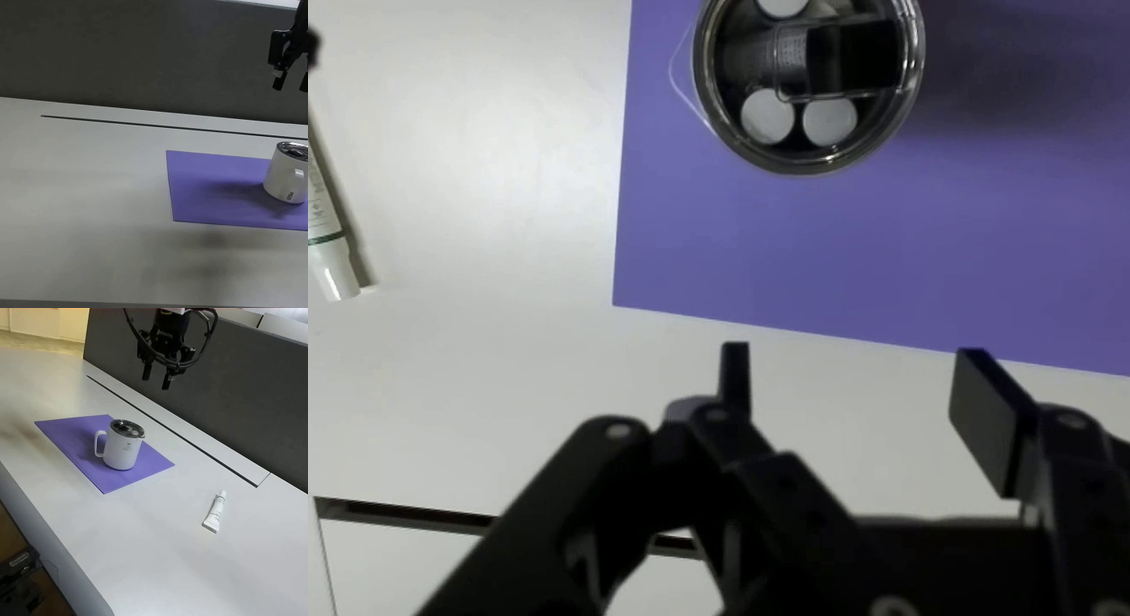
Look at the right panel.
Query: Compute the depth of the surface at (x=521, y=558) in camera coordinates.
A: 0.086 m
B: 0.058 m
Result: A
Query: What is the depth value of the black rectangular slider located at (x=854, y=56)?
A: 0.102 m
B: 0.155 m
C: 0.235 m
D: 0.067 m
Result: C
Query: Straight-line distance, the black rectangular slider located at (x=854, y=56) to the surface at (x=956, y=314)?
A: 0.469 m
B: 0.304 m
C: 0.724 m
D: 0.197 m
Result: D
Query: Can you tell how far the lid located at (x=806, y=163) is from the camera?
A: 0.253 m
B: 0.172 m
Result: A
